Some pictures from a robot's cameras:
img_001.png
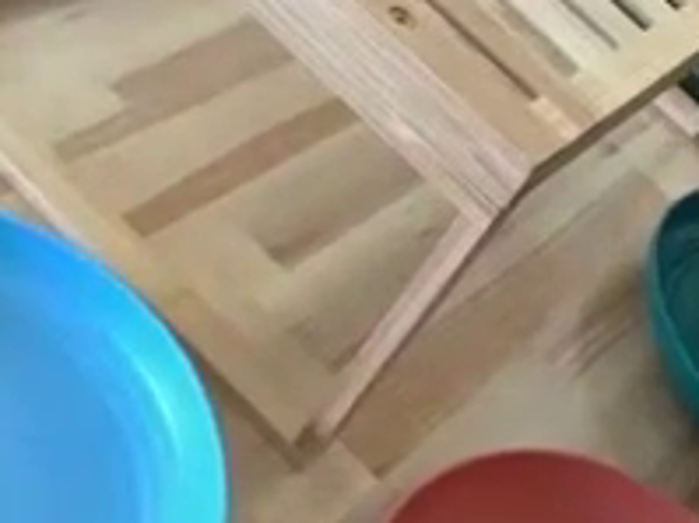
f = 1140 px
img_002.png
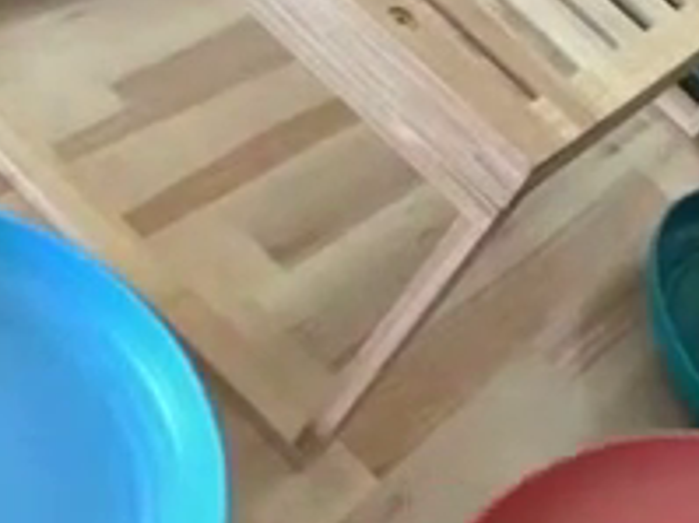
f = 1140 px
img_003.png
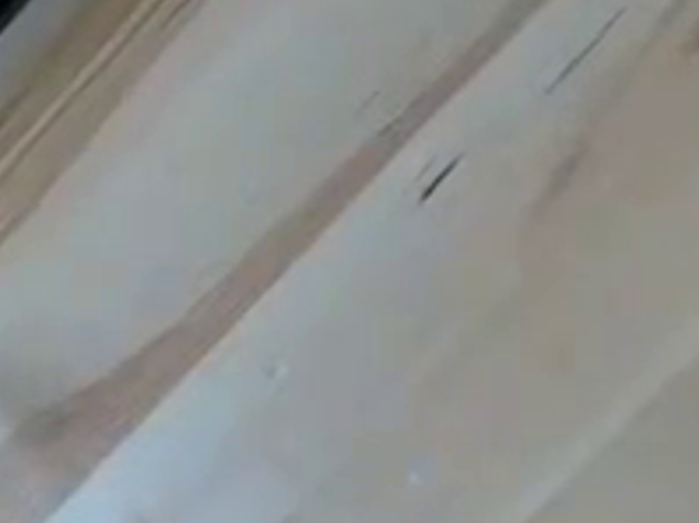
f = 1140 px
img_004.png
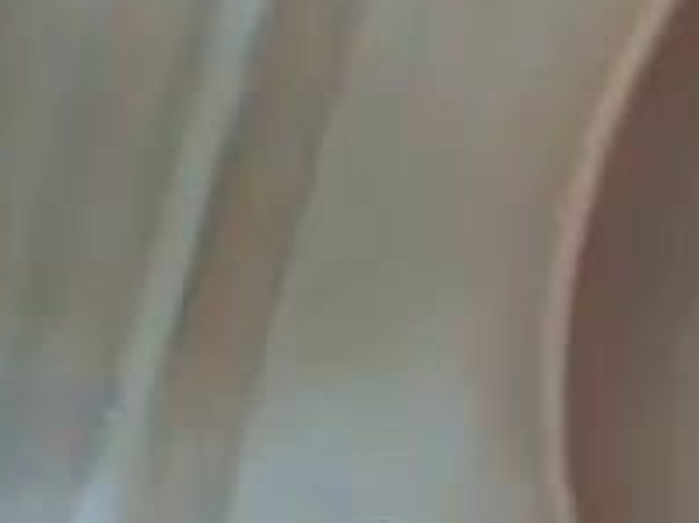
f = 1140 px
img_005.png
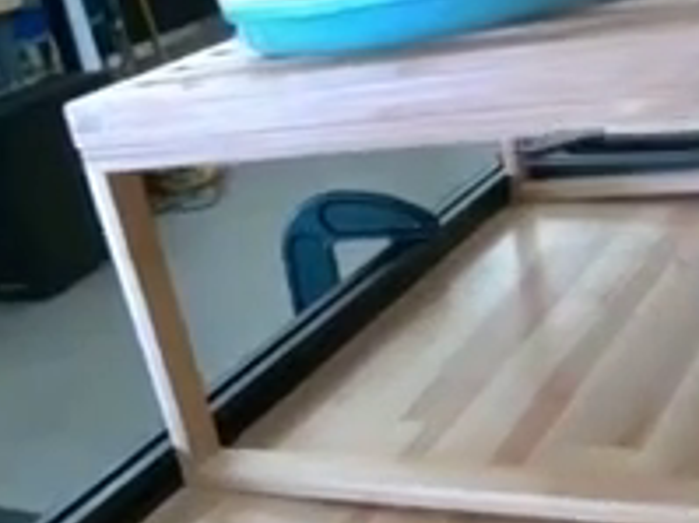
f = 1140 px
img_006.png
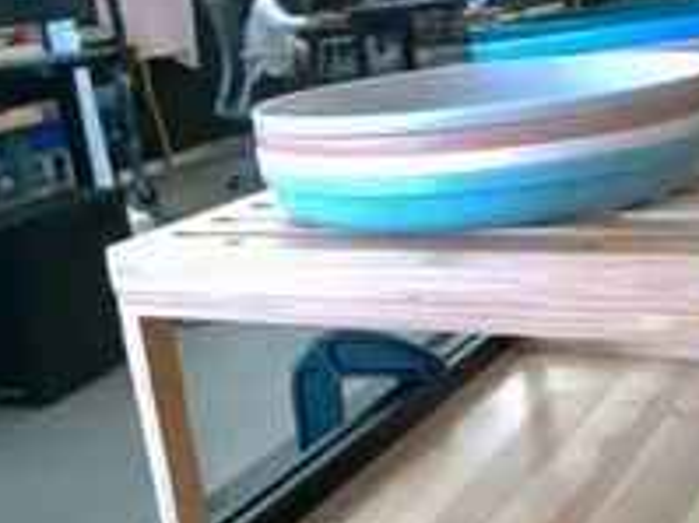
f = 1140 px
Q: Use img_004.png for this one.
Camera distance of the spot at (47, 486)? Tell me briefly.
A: Roughly 6.5 inches from the viewpoint.
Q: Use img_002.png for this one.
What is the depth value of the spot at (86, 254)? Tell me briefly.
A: About 15.7 inches.
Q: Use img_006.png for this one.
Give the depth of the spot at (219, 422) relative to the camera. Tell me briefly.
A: 126.3 inches.
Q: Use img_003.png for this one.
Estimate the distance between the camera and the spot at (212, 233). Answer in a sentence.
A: I'd say 11.6 inches.
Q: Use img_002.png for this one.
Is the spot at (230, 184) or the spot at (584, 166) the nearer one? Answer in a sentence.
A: The spot at (230, 184) is nearer.
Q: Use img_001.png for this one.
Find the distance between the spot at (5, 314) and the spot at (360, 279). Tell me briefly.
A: Approximately 6.3 inches.
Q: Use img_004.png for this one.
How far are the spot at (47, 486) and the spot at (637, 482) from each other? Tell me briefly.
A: About 3.6 inches.
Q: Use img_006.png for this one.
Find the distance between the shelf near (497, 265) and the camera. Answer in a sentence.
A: It's roughly 14.6 inches from the lens.
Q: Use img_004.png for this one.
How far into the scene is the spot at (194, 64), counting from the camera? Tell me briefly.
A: Depth: 6.3 inches.
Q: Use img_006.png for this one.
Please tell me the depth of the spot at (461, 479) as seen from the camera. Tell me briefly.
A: Approximately 23.6 inches.
